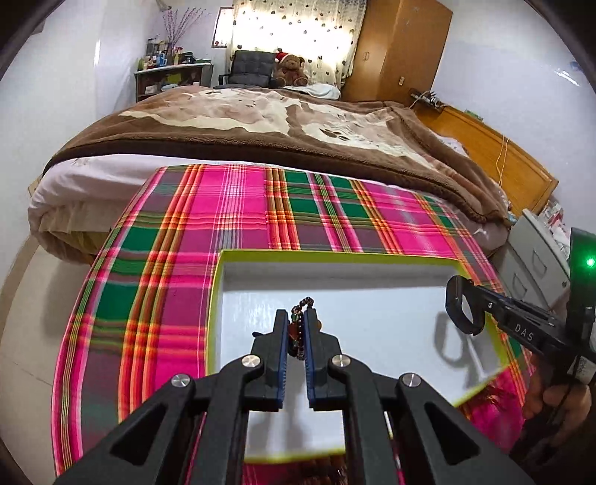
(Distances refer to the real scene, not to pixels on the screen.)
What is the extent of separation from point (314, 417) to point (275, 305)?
9.6cm

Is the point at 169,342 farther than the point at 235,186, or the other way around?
the point at 235,186

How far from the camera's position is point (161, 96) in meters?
0.776

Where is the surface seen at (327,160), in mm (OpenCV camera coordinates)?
(74, -218, 483)

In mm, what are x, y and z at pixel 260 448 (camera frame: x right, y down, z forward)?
(-22, 124, 108)

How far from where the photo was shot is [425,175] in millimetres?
526

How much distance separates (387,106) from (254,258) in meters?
1.933

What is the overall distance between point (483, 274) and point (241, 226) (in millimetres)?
381

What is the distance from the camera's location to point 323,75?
1895 millimetres

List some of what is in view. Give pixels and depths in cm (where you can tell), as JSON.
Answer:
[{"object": "dark beaded bracelet", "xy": [300, 315]}, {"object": "brown blanket", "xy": [260, 119], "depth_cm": 73.4}]

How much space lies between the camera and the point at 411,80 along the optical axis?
1.367m

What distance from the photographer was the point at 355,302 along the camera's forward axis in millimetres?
204

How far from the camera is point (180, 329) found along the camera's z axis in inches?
6.13

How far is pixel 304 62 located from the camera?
70.27 inches

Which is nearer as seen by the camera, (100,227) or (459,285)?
(459,285)

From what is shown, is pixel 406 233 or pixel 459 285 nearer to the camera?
pixel 459 285

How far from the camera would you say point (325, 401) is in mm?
61

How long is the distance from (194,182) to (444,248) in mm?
388
